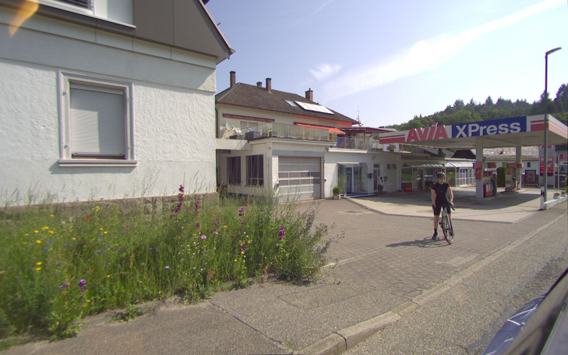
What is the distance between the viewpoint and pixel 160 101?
692 cm

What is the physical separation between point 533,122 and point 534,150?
216ft

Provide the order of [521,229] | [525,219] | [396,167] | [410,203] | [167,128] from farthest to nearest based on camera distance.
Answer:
[396,167] → [410,203] → [525,219] → [521,229] → [167,128]

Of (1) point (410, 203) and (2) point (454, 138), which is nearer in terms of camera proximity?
(1) point (410, 203)

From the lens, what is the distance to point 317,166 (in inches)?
852

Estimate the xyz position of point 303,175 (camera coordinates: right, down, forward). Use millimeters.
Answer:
(1663, 101, 20656)

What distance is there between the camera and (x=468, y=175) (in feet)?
136

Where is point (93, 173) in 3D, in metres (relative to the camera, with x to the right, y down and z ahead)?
(-3.88, -0.01, 6.10)

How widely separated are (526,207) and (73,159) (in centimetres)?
2032

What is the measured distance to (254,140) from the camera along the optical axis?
19461 millimetres

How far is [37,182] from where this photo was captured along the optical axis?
5563 millimetres

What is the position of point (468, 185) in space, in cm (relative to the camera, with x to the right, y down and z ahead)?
(2318, 130, 3614)

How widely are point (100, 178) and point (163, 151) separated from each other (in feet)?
4.61

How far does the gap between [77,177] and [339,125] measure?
29.4 m

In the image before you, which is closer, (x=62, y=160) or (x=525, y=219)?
(x=62, y=160)

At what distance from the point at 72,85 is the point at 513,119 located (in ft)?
74.4

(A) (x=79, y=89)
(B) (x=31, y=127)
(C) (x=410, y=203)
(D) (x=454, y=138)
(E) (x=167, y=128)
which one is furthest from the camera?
(D) (x=454, y=138)

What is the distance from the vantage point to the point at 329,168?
22.1 meters

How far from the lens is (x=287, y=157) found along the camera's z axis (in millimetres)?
19686

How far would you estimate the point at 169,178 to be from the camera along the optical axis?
7.03 meters

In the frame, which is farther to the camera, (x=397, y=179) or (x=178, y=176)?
(x=397, y=179)

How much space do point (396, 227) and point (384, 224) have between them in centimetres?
104

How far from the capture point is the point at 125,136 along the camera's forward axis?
21.6 ft
